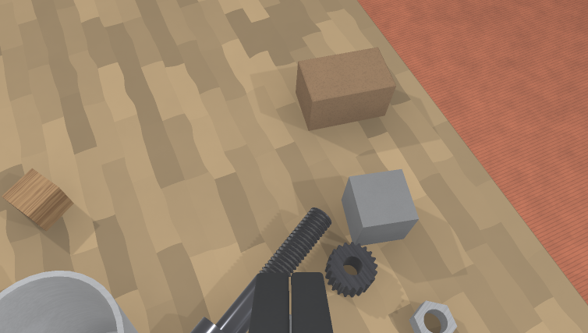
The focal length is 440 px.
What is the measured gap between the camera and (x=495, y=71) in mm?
1583

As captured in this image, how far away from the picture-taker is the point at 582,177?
1.384m

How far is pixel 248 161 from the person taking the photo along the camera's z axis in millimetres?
376

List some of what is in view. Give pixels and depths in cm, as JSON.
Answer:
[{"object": "bolt", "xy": [239, 312], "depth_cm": 28.7}, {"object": "box", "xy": [344, 88], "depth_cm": 36.4}, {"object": "block", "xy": [38, 199], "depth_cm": 31.9}, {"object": "cup", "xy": [53, 324], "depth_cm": 25.5}, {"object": "cube", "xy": [378, 207], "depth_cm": 31.6}, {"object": "gear", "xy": [355, 260], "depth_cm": 32.4}]

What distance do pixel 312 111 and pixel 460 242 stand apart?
0.516 feet

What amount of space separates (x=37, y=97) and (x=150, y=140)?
11.9 cm

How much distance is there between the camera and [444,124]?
40.5cm

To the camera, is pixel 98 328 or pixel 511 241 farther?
pixel 511 241

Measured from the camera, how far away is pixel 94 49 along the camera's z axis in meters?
0.431

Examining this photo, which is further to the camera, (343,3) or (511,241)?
(343,3)

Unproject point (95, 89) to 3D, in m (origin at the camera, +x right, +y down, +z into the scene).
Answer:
(-0.185, -0.072, 0.407)

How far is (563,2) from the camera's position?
1.775 meters

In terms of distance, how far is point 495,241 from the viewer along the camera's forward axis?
351 millimetres

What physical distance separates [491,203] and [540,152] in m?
1.225

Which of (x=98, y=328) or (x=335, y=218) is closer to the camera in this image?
(x=98, y=328)

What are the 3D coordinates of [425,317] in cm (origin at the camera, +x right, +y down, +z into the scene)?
(9.5, 10.9, 32.0)

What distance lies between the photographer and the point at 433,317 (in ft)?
1.050

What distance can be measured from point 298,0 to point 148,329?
356 millimetres
